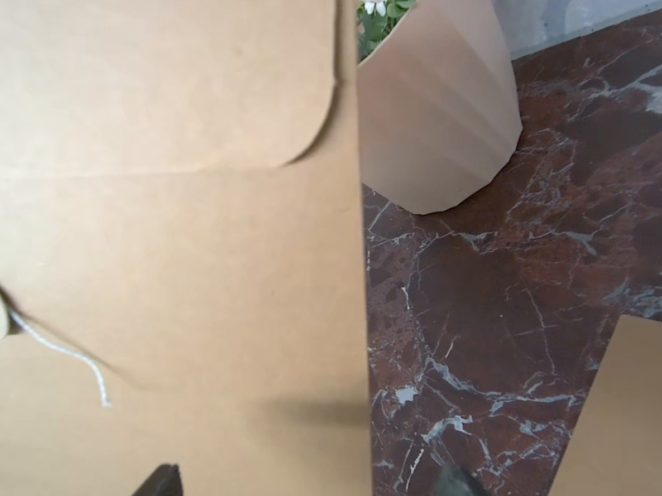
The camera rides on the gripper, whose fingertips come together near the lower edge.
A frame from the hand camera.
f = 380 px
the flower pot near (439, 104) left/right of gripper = right
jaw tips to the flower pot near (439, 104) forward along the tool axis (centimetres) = 25.2
